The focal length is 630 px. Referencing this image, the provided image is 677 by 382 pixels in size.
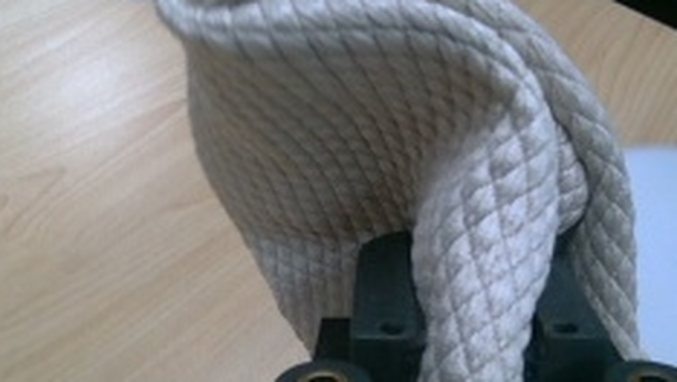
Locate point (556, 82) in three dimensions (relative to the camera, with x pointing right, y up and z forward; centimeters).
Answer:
(3.0, 1.5, 8.6)

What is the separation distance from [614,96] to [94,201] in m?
0.298

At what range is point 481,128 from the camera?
0.083 meters

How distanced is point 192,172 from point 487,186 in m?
0.224

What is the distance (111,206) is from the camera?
0.267 meters

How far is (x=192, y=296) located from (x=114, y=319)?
0.094 feet

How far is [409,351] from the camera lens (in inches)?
2.90

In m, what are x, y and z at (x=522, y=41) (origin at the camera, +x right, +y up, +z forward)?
(0.025, 0.020, 0.085)

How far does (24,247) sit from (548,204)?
8.81 inches

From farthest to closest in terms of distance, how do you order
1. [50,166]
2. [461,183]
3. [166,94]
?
[166,94] > [50,166] > [461,183]

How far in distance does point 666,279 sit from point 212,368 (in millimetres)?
157

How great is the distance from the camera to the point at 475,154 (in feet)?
0.269

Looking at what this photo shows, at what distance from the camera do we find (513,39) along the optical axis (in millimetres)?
85

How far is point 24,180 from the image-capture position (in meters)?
0.272

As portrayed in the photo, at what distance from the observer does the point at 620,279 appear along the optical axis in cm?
9.0

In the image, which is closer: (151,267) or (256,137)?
(256,137)

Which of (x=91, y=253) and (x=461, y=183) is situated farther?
(x=91, y=253)

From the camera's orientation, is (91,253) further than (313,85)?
Yes

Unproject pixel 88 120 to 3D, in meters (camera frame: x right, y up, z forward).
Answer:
(-0.115, 0.032, 0.302)

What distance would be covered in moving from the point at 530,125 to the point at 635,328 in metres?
0.036

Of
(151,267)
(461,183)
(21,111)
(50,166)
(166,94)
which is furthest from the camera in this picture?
(166,94)

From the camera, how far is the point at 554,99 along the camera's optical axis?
0.086m

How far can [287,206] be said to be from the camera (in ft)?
0.330
